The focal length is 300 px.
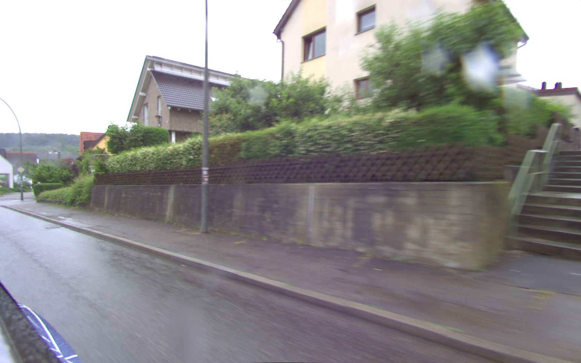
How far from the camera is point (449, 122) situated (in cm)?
488

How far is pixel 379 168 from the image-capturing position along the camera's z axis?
579cm

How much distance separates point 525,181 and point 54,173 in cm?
3908

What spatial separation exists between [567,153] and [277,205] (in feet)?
26.2

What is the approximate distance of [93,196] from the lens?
1526cm

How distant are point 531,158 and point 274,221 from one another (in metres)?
5.36

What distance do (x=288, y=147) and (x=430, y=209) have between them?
3.47 metres

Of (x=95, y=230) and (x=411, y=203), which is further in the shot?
(x=95, y=230)

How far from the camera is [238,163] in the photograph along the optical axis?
8439 mm

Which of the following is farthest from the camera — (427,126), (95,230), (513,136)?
(95,230)

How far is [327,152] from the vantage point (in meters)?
6.46

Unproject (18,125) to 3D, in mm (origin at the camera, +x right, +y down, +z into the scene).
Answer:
(-24899, -4943, 28088)

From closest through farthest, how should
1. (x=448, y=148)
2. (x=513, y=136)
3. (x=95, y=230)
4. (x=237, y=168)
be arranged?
(x=448, y=148), (x=513, y=136), (x=237, y=168), (x=95, y=230)

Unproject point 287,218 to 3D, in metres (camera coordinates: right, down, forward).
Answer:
(0.05, 0.82, 6.76)

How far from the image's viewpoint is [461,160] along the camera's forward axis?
15.6 ft

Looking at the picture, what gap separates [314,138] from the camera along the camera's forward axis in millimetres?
6667

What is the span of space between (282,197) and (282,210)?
0.95ft

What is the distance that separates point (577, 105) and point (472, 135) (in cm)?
767

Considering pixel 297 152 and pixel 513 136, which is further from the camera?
pixel 297 152

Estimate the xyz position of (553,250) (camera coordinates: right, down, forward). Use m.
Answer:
(4.42, 1.13, 5.00)

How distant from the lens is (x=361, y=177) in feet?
18.9

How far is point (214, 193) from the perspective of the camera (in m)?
8.59

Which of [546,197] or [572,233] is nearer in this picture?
[572,233]
